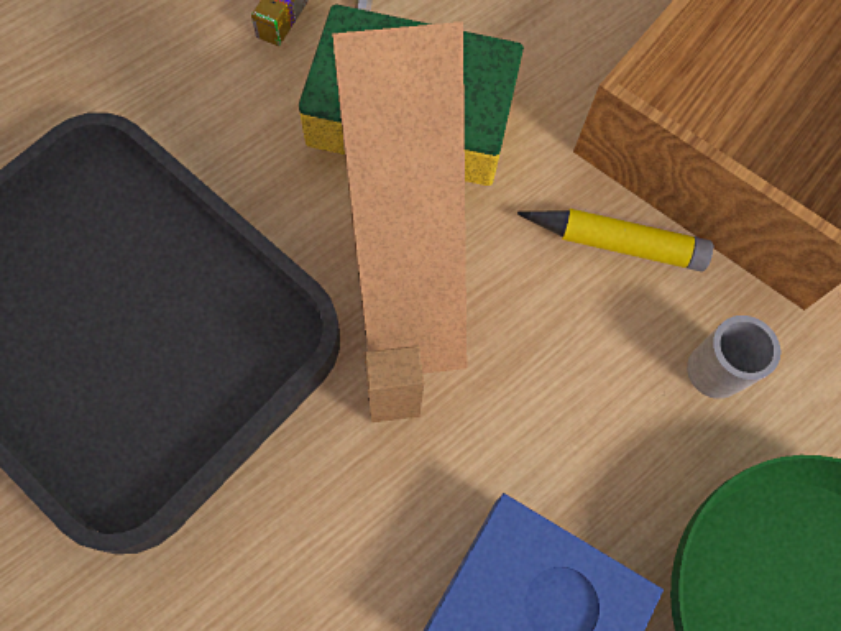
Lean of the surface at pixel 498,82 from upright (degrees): 90°
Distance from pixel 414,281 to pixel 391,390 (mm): 58 millimeters
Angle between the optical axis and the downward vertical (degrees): 20°
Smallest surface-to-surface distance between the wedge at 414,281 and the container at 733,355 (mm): 116 millimeters
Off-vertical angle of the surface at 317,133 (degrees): 0°
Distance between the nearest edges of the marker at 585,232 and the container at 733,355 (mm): 38 millimeters
